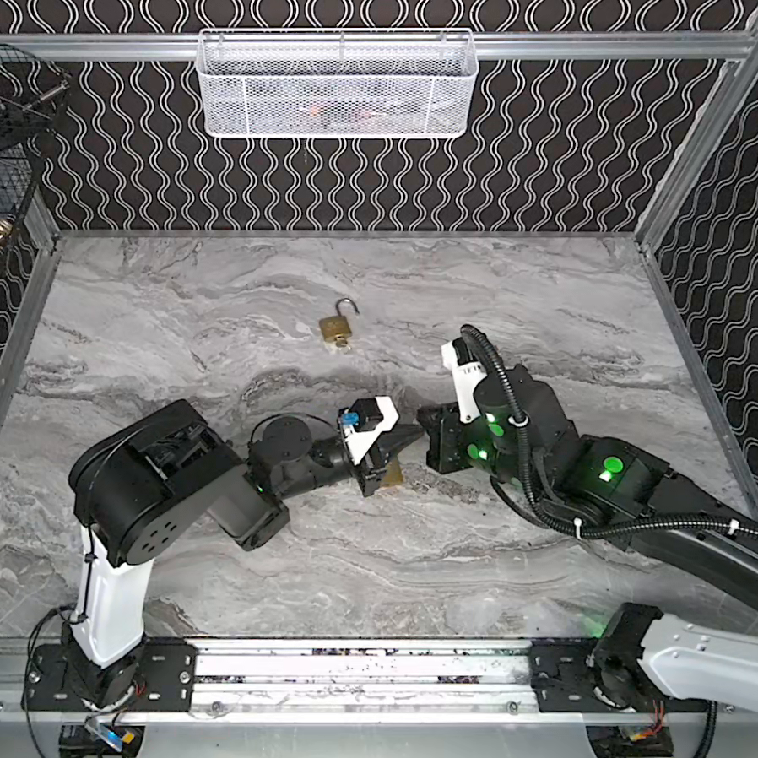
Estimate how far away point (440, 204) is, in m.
1.220
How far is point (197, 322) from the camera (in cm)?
110.2
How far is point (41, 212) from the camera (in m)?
1.197
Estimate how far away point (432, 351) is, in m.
1.067
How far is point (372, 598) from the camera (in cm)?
81.9
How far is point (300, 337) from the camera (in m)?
1.082
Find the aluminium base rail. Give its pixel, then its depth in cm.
(241, 688), 76.0 cm
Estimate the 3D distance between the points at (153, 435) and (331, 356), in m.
0.533
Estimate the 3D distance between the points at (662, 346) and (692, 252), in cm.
19.7
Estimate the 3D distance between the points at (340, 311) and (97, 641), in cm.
64.1
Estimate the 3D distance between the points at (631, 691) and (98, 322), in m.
0.917
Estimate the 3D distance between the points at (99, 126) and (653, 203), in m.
1.032
